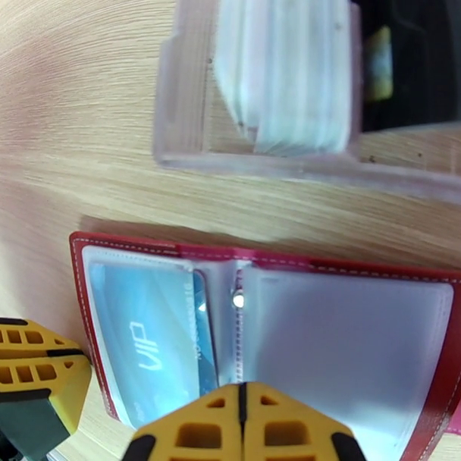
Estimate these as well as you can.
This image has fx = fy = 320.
- Which horizontal direction in the camera image points from the teal-blue VIP credit card at x=152, y=309 toward the wallet: left or right?
- Right.
- Would the left-right distance between the wallet and the teal-blue VIP credit card at x=152, y=309 start shrinking if the wallet rolled toward the right of the picture?
- No.
